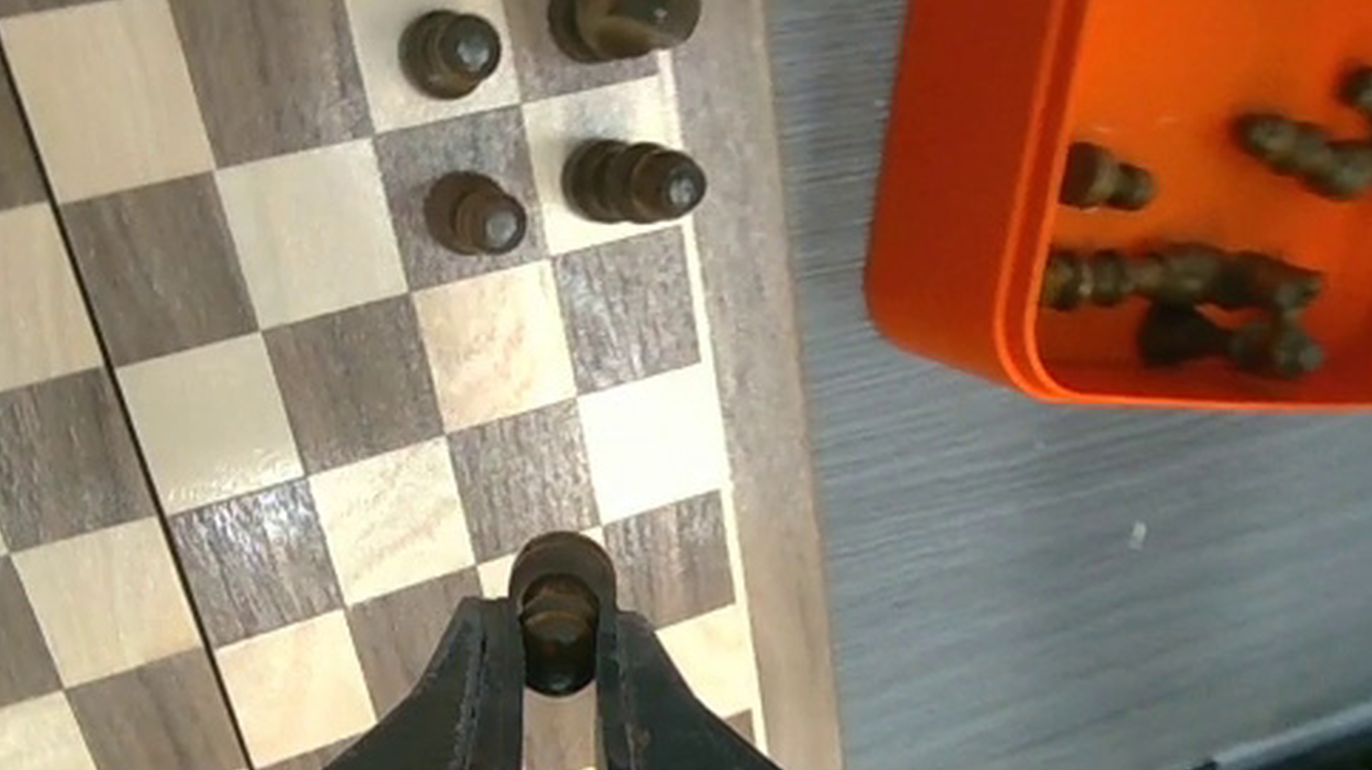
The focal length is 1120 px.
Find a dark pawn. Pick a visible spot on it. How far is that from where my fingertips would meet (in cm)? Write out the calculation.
Where the fingertips would meet: pixel (557, 637), depth: about 14.9 cm
Dark pawn: pixel (646, 183), depth: about 19.3 cm
Forward = object depth - fingertip depth = 19.3 - 14.9 = 4.4 cm
Right of the fingertips: about 1.4 cm
Down from the fingertips: about -7.3 cm
Straight-line distance = sqrt(forward^2 + right^2 + down^2) = sqrt(4.4^2 + 1.4^2 + (-7.3)^2) = 8.6 cm
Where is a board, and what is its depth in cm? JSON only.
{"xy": [109, 438], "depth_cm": 21.1}
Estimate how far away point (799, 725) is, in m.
0.290
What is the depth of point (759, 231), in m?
0.243
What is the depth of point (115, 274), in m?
0.203
